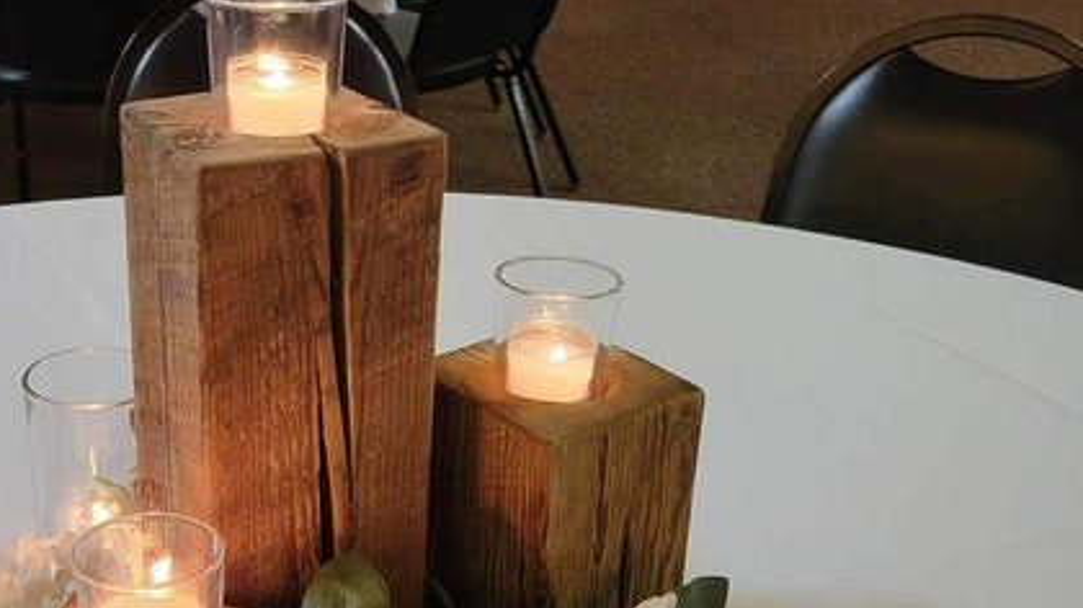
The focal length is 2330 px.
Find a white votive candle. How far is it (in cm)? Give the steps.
Pixel: (277, 94)
Endpoints: (225, 88), (326, 99)
Span in pixels = sqrt((326 - 225)^2 + (99 - 88)^2) = 102 px
Real span ≈ 3.9 cm
Distance = focal length * real span / span in pixels = 2330 * 3.9 / 102 = 89.1 cm
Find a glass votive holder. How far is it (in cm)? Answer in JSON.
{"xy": [150, 606], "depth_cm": 84.0}
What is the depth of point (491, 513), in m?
0.968
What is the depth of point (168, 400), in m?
0.906
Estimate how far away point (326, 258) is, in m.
0.886
